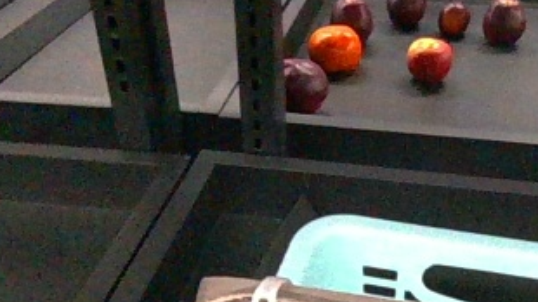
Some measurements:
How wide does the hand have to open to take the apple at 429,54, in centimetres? 7.0 cm
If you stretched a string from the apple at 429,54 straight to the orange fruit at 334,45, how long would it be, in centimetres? 15.5 cm
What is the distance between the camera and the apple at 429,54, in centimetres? 111.9 cm
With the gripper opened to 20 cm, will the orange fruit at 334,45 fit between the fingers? yes
